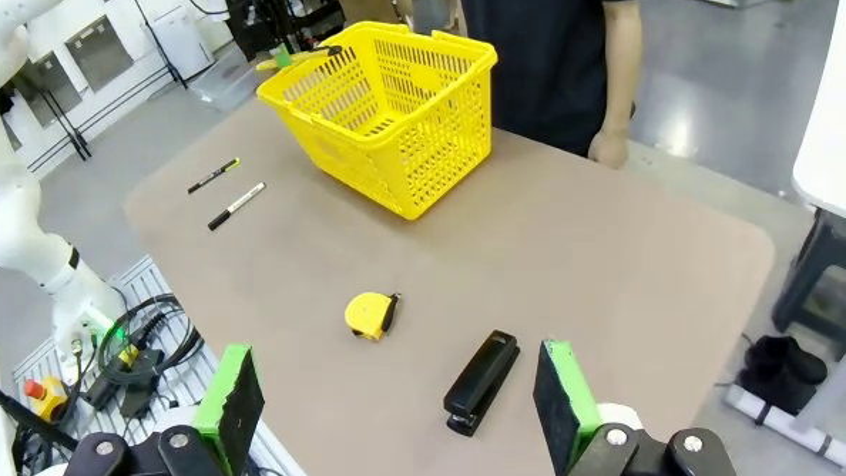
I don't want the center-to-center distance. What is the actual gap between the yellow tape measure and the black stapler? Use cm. 13.6 centimetres
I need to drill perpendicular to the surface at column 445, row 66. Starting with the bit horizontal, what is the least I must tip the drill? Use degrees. 7 degrees
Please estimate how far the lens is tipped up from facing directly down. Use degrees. 45 degrees
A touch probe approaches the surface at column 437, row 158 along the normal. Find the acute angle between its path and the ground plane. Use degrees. 9 degrees
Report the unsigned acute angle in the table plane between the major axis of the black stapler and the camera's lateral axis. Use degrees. 58 degrees
